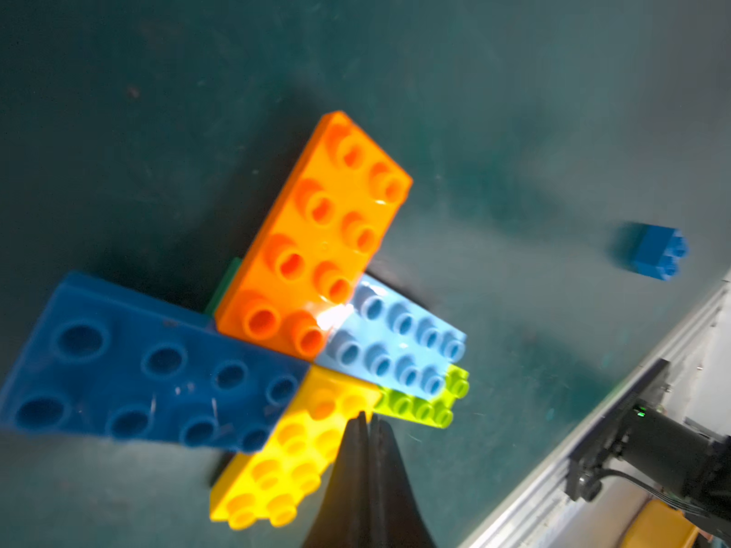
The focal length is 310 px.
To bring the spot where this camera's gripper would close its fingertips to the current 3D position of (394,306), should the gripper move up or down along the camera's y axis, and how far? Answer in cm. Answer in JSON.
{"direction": "up", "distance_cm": 3.8}

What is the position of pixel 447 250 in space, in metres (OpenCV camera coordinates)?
(0.037, -0.010, 0.137)

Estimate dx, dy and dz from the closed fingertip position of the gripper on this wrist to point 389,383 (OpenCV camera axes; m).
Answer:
(0.007, -0.010, 0.021)

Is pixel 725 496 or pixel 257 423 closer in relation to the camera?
pixel 257 423

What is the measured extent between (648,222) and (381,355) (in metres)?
0.268

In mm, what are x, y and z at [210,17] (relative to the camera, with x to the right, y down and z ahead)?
(-38, -59, 75)

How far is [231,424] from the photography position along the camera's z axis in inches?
3.36

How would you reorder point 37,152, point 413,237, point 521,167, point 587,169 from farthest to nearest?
point 587,169 > point 521,167 > point 413,237 > point 37,152

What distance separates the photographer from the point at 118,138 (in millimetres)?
74

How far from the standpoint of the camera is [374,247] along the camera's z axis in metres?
0.095

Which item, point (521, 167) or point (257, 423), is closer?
point (257, 423)

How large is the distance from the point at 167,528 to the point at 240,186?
0.374 feet

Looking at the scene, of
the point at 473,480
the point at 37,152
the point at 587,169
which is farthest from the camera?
the point at 473,480

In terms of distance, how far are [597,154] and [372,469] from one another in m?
0.202

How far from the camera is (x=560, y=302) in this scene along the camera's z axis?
8.01 inches

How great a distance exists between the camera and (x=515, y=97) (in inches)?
5.19

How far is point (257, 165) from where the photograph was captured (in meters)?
0.089

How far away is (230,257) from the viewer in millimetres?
93

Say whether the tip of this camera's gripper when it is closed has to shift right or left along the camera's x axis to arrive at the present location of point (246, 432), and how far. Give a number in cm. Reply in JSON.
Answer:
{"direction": "left", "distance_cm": 3.5}

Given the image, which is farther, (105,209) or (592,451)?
(592,451)

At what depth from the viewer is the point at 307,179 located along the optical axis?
81mm

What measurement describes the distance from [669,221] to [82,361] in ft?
1.279

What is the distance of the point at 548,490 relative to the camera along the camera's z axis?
292 mm

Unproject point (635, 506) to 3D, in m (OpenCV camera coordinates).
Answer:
(0.501, 0.404, 0.562)

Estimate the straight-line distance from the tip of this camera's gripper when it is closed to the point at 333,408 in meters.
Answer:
0.017

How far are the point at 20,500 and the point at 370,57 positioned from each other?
0.155 metres

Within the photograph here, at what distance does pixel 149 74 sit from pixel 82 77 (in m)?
0.013
